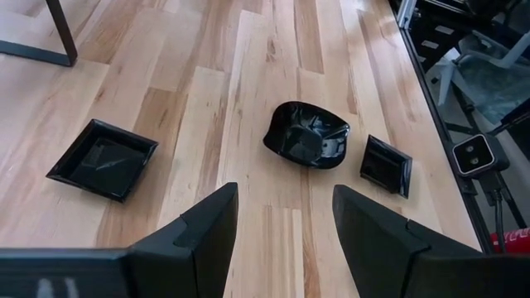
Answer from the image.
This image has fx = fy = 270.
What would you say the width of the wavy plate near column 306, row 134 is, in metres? Just about 0.088 metres.
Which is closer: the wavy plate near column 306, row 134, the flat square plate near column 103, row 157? The flat square plate is closest.
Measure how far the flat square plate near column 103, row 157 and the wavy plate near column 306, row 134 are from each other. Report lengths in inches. Somewhere around 7.7 inches.
